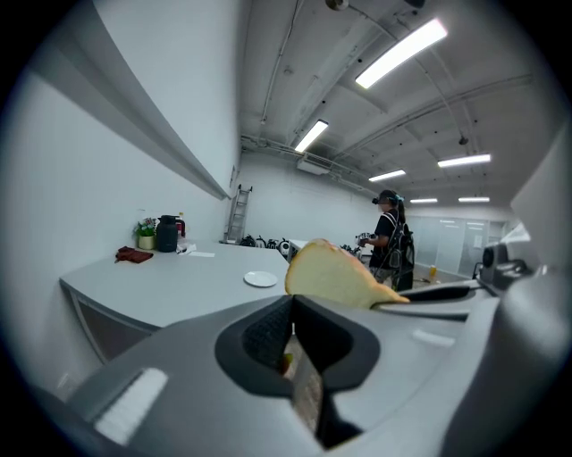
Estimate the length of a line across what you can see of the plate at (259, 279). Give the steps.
Actual size ≈ 15.4 cm
Edges: (243, 279), (277, 279)
Size in the image = 277 - 243 = 34 px
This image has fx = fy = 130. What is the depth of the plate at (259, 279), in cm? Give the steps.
Distance = focal length × actual size / size in the image = 130 × 15.4 / 34 = 58.9 cm
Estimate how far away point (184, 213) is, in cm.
119.0
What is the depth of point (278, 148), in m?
3.387
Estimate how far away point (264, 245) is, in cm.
345.4
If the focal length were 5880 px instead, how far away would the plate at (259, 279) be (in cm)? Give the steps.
Distance = focal length × actual size / size in the image = 5880 × 15.4 / 34 = 2663.3 cm
